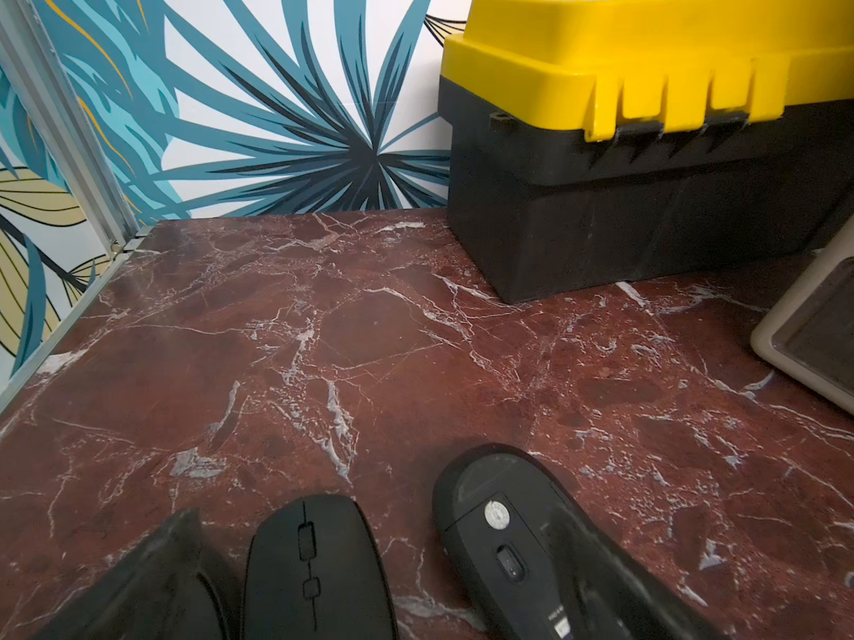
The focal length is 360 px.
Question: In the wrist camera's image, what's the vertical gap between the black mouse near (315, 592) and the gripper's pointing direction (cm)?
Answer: In the eye-in-hand camera, the up/down gap between the gripper's aim and the black mouse near (315, 592) is 6.4 cm down.

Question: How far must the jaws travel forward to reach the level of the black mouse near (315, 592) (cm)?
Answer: The fingertips would come level with the black mouse near (315, 592) after a forward move of 1.7 cm.

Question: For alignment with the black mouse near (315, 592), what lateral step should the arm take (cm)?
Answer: In the left-right direction, the black mouse near (315, 592) is displaced from the claw by 2.3 cm to the left.

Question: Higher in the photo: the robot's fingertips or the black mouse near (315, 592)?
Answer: In the photo, the robot's fingertips appear higher than the black mouse near (315, 592).

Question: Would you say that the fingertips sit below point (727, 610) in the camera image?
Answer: No.

